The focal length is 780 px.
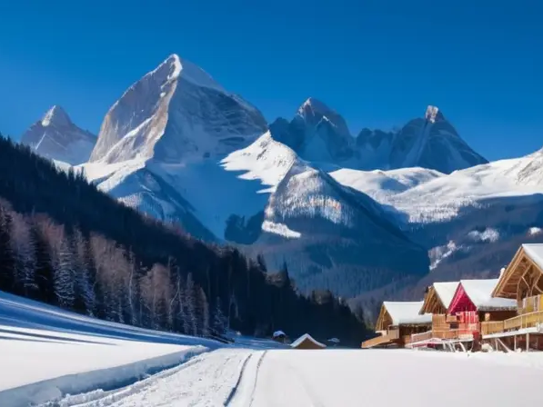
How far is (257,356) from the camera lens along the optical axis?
3949 centimetres

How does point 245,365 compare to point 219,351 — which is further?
point 219,351

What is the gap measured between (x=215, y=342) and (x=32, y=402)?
58.8 m

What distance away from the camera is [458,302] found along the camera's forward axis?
6421 cm

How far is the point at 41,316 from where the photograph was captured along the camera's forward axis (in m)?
53.6

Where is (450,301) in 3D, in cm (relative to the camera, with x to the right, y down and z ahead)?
(1547, 845, 6781)

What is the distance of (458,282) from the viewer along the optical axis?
218 feet

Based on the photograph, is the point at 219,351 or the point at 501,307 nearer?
the point at 219,351

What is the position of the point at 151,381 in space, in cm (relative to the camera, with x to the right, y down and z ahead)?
(-323, 478, 2093)

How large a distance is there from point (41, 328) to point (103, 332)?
9.80m

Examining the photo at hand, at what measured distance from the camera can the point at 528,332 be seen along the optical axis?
44.2 meters

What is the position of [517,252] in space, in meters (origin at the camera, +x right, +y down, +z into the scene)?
(14.44, 2.85, 46.07)

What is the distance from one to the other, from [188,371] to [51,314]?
34.3 m

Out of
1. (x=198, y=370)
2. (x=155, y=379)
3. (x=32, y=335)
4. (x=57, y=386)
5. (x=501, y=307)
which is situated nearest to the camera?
(x=57, y=386)

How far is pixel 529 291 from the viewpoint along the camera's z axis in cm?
4945

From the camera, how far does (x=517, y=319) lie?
47.7 m

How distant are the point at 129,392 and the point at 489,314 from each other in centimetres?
4742

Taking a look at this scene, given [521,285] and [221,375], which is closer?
[221,375]

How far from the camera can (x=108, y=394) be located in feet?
55.0

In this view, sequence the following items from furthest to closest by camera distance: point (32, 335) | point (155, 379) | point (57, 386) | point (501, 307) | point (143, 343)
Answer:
point (501, 307) → point (143, 343) → point (32, 335) → point (155, 379) → point (57, 386)

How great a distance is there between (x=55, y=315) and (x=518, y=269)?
33.0 metres

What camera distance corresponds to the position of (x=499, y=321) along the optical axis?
2178 inches

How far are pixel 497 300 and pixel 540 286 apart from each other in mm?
11694
